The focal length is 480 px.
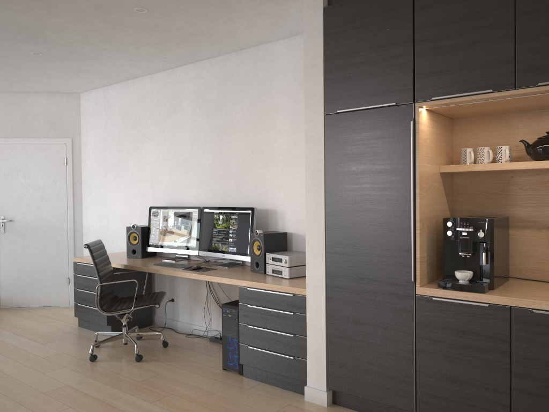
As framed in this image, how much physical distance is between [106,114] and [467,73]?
4369 millimetres

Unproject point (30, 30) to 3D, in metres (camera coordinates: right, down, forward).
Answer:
(-1.92, -1.38, 3.74)

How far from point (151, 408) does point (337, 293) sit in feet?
4.69

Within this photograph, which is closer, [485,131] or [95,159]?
[485,131]

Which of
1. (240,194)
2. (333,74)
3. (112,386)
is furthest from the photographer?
(240,194)

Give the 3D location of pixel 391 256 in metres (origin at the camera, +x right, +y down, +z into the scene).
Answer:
(0.69, 0.30, 2.81)

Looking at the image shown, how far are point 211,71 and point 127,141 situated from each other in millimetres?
1485

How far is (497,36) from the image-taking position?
2425 millimetres

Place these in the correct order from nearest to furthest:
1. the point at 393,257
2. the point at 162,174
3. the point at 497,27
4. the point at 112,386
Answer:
the point at 497,27 → the point at 393,257 → the point at 112,386 → the point at 162,174

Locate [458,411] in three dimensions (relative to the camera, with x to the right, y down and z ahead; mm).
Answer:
(1001, 1118, 2591)

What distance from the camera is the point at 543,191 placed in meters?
2.83

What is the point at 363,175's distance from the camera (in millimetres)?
2915

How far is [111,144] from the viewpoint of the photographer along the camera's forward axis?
18.4ft

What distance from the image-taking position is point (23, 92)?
19.3 ft

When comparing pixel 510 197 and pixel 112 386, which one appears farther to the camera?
pixel 112 386

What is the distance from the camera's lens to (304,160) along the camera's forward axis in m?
3.90

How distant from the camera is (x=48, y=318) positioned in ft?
17.9

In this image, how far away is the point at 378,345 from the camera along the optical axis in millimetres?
2876

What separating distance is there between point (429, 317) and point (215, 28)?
8.69 ft

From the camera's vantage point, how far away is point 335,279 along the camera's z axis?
305cm

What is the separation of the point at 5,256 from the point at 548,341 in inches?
233

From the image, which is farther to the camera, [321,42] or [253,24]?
[253,24]

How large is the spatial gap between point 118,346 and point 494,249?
3367 mm
